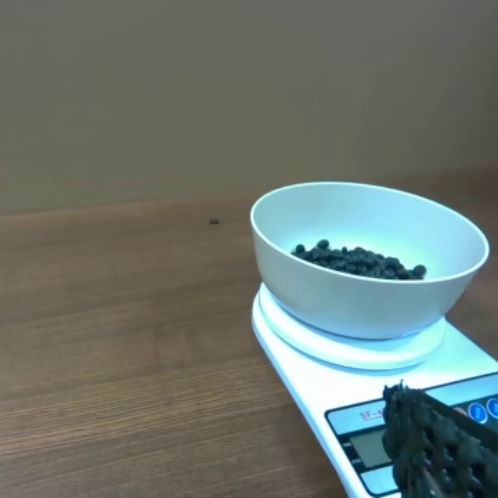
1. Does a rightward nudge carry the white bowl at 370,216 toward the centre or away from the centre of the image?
away from the centre
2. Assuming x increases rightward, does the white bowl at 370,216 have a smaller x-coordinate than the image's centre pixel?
no
